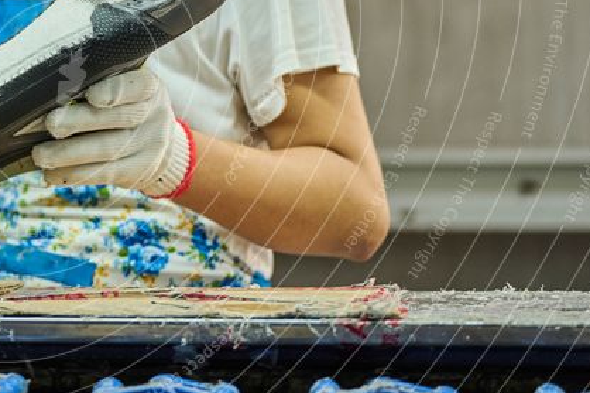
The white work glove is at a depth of 1.48 meters.
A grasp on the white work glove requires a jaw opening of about 0.10 meters.
